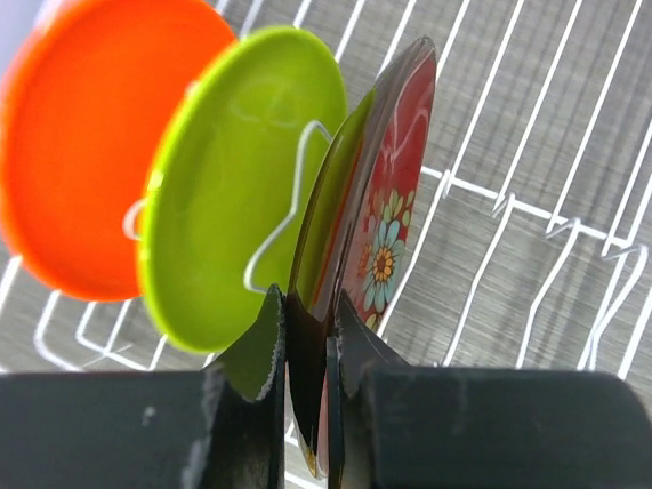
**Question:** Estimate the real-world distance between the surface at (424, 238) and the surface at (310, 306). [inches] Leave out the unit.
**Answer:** 6.6

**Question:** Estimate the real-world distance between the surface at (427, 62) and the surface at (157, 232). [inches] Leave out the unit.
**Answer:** 4.2

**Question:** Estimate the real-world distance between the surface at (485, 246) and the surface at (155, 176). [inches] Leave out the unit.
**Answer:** 7.9

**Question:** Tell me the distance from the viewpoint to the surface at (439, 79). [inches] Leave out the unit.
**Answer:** 11.1

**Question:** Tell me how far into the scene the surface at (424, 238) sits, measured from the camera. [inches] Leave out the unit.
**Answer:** 10.8

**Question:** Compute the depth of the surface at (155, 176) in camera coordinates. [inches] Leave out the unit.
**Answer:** 5.5

